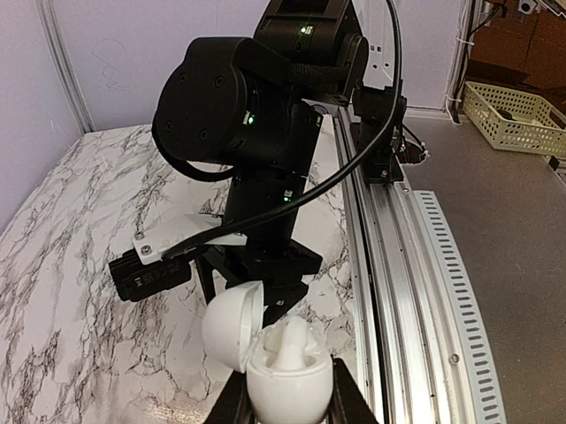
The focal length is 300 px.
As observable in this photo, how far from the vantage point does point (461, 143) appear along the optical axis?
564mm

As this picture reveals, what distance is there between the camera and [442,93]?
63.9 centimetres

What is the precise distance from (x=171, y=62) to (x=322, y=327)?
66.8 cm

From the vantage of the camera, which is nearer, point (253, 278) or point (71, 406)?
point (253, 278)

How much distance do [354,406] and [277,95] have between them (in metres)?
0.153

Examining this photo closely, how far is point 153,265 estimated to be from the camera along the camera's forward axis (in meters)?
0.174

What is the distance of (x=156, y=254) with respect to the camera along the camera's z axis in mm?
173

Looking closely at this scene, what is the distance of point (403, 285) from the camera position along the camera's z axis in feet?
1.110

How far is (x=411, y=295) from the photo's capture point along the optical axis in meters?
0.330

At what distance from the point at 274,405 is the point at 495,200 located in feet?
1.732

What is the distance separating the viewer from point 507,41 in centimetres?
135.5

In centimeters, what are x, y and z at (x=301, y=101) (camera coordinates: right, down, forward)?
(0.8, -7.7, 18.7)

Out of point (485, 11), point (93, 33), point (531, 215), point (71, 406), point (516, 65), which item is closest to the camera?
point (71, 406)

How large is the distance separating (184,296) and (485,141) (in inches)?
26.94

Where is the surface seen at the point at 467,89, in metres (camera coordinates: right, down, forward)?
(0.452, -0.325, 0.615)

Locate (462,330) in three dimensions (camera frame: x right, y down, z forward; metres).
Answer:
(0.201, 0.131, 0.290)

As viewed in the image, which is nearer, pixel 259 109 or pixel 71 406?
pixel 259 109

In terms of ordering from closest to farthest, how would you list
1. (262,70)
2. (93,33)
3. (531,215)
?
(262,70) < (531,215) < (93,33)

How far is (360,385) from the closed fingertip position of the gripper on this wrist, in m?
0.218

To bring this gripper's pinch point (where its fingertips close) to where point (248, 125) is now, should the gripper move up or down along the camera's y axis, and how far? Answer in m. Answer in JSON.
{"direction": "up", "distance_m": 0.099}

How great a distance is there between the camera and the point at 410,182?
0.475 metres

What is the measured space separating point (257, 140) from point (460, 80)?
0.692 m

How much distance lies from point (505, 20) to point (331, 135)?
1.830 m

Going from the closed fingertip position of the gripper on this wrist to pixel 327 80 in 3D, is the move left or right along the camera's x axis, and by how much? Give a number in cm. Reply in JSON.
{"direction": "right", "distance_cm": 2.4}

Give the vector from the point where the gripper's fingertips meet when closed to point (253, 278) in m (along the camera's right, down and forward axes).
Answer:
(-0.024, -0.013, 0.101)

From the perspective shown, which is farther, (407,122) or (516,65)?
(516,65)

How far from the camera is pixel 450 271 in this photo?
348 millimetres
